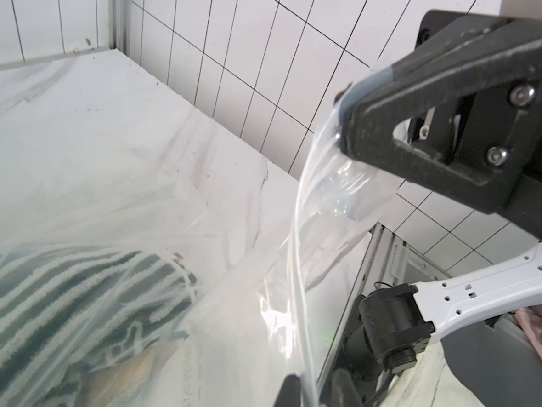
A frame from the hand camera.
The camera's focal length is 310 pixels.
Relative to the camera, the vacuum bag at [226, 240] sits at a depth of 509 mm.
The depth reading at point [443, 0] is 435 mm.
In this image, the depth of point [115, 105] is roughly 618 mm.
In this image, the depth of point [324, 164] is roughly 103 mm.
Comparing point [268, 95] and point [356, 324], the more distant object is point [268, 95].
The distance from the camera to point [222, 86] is 690 mm.
